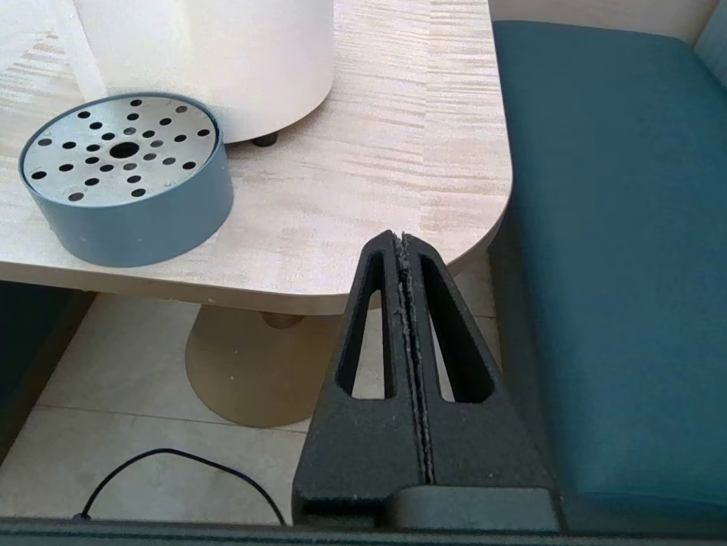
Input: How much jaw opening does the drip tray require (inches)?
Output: 4.3
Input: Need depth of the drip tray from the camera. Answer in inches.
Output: 11.2
